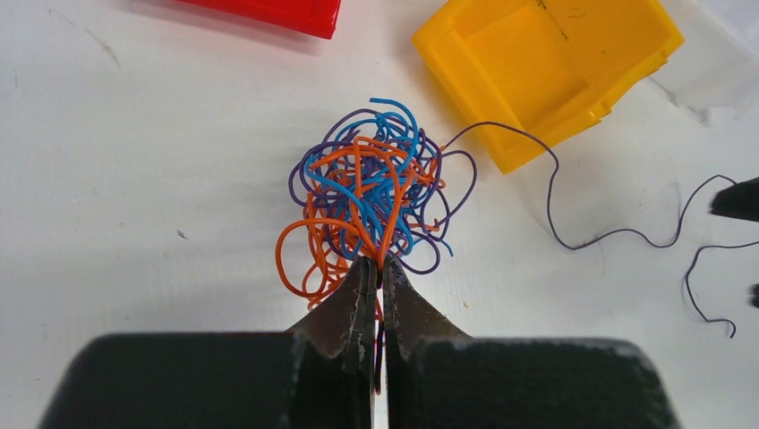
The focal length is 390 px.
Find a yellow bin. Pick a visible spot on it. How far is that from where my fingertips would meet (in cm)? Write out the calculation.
Where the fingertips would meet: pixel (375, 265), depth ≈ 14.9 cm
Yellow bin: pixel (536, 62), depth ≈ 34.7 cm
Forward = object depth - fingertip depth = 34.7 - 14.9 = 19.8 cm
Right of the fingertips ≈ 14.4 cm
Down from the fingertips ≈ -15.9 cm
Distance = √(forward² + right² + down²) = √(19.8² + 14.4² + (-15.9)²) = 29.2 cm
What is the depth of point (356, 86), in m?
0.283
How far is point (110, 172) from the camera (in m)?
0.218
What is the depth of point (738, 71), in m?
0.357
